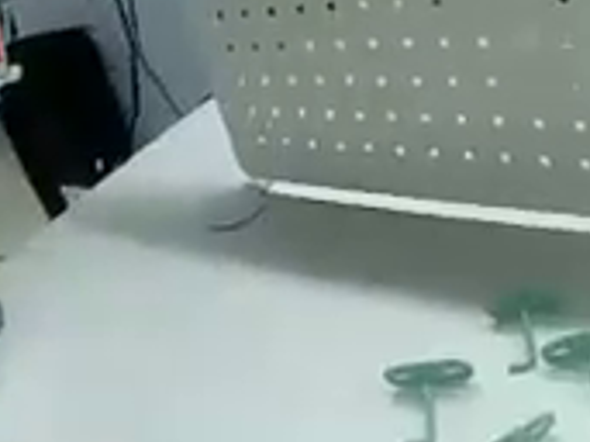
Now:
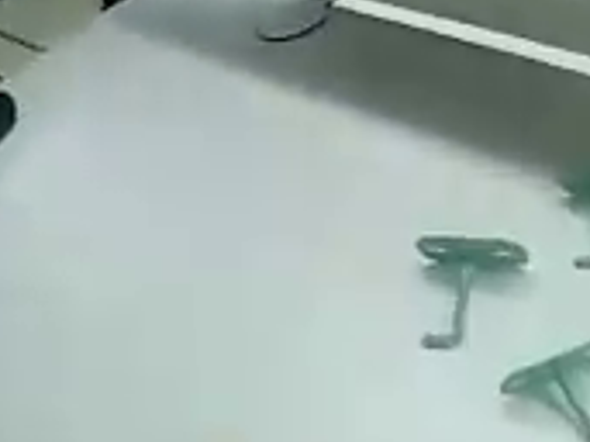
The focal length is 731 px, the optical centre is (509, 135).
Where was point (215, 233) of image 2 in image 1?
[210, 393]
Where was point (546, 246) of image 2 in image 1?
[485, 361]
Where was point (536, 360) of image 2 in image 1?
[494, 440]
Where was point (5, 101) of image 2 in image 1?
out of view
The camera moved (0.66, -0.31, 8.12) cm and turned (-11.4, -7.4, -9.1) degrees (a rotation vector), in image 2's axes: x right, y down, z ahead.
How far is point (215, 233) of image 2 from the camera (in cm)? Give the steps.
Match in image 1: (210, 393)
Lens distortion: too large to triangulate
Depth ≈ 32.6 cm
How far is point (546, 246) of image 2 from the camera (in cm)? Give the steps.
Match in image 1: (485, 361)
Lens distortion: too large to triangulate
Depth ≈ 30.1 cm
